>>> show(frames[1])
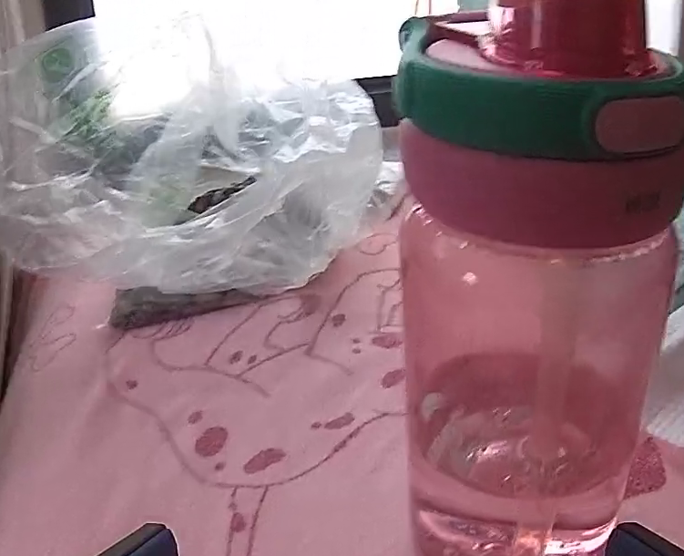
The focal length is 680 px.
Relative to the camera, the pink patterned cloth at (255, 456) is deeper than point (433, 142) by 12 centimetres.
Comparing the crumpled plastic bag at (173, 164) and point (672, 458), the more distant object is the crumpled plastic bag at (173, 164).
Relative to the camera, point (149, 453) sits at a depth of 27 centimetres.
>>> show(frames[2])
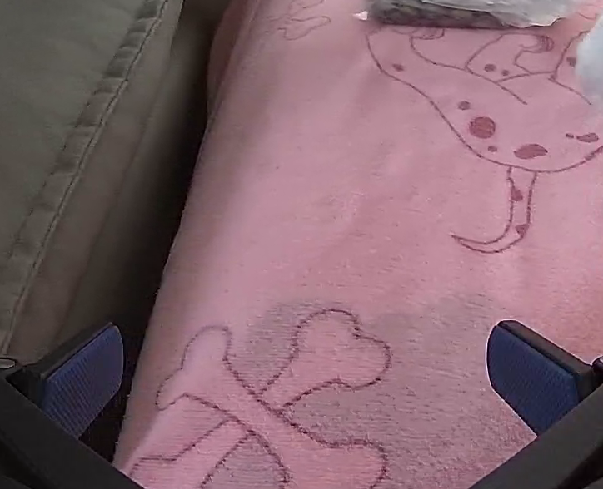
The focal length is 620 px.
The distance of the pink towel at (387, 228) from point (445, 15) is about 17 centimetres.
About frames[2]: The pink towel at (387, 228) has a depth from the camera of 23 centimetres.
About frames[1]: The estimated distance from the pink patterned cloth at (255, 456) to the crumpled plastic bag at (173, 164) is 18 centimetres.
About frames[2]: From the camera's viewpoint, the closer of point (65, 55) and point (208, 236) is point (208, 236).
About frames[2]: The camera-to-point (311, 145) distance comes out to 27 centimetres.
